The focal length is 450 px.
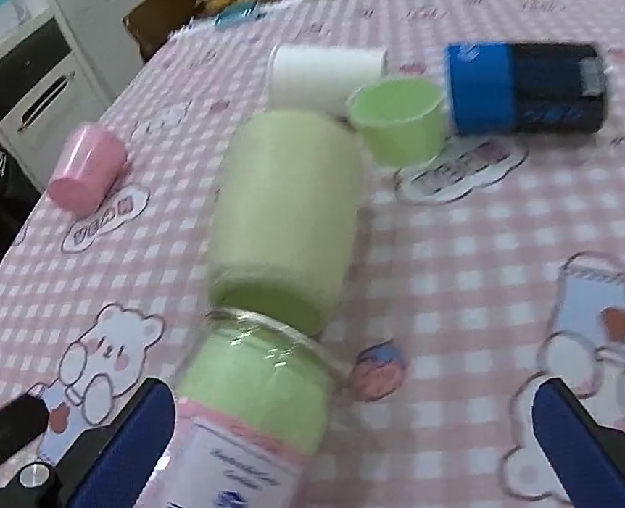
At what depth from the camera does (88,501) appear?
2.75 inches

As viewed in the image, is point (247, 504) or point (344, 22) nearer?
point (247, 504)

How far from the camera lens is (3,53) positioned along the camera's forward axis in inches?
39.22

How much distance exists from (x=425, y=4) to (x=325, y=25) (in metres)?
0.133

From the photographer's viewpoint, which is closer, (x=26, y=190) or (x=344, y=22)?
(x=344, y=22)

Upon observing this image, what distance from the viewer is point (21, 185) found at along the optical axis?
35.03 inches

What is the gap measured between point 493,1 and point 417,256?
0.428 metres

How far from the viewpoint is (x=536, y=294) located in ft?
0.679

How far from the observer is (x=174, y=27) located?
2.601ft

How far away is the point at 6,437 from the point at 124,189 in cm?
30.1

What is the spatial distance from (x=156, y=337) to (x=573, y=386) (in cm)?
23.3

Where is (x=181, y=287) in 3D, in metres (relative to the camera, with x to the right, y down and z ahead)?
(-0.086, 0.022, 0.286)

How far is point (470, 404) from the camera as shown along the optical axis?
182 millimetres

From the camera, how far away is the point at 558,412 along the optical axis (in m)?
0.090

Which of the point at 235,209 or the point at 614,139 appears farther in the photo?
the point at 614,139

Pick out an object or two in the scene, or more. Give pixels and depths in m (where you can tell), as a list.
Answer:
- bench (499, 279): 0.220 m
- clear cup (216, 482)

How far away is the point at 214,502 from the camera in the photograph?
12.6cm

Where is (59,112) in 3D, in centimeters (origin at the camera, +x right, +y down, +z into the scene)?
(-83.2, -45.4, 123.8)
